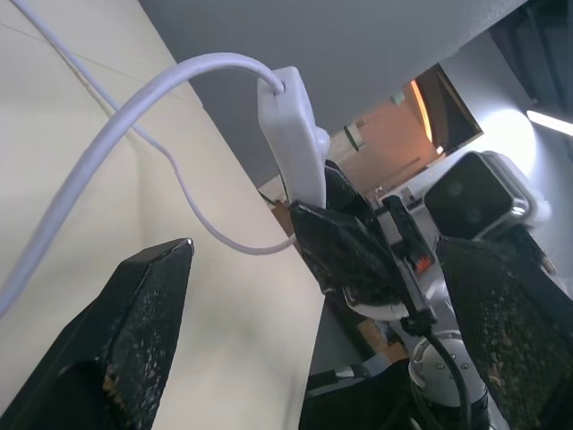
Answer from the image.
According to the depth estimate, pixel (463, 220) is 18 centimetres from the camera.
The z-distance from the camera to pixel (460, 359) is 24 centimetres.
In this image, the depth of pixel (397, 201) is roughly 19 centimetres.
